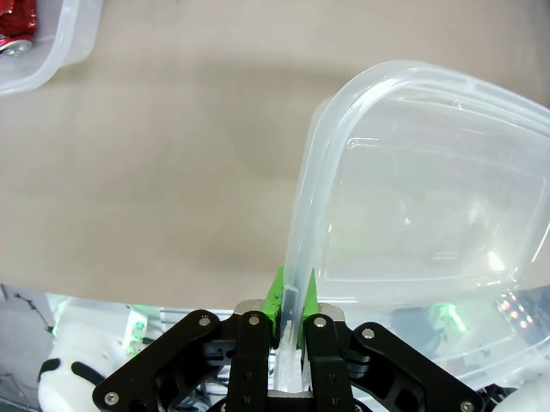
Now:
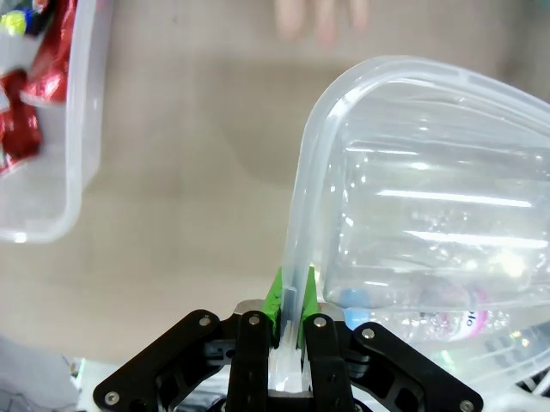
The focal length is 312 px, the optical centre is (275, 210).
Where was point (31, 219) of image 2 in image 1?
[13, 119]
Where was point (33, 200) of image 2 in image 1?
[17, 97]
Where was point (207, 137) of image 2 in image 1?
[208, 18]
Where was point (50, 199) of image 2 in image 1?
[35, 93]
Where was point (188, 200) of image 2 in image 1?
[183, 84]
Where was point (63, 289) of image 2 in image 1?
[37, 202]
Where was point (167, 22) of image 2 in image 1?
out of view
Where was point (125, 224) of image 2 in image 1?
[112, 114]
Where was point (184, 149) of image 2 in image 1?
[183, 30]
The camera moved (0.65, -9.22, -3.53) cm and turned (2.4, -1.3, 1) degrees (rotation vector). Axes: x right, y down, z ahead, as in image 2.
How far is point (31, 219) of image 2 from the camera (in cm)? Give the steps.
Match in image 1: (13, 119)
Lens distortion: too large to triangulate
Estimated depth ≈ 28.1 cm
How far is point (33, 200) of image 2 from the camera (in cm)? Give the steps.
Match in image 1: (17, 97)
Lens distortion: too large to triangulate
Estimated depth ≈ 27.3 cm
